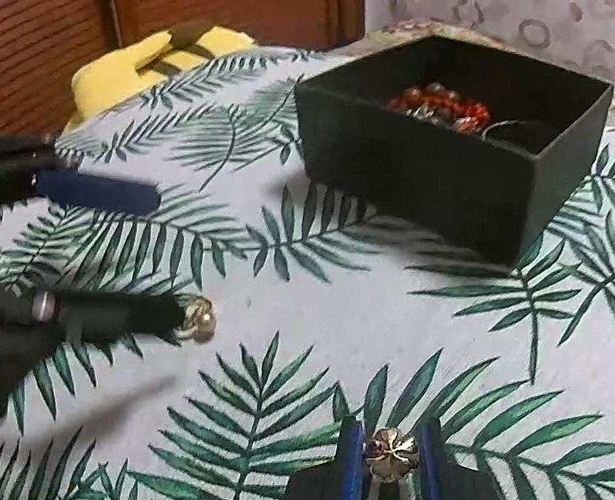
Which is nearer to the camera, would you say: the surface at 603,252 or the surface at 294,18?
surface at 603,252
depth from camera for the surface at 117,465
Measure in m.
0.144
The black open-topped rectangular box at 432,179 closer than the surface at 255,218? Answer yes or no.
Yes
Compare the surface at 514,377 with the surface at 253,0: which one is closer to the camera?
surface at 514,377
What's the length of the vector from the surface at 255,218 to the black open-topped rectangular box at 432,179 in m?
0.092
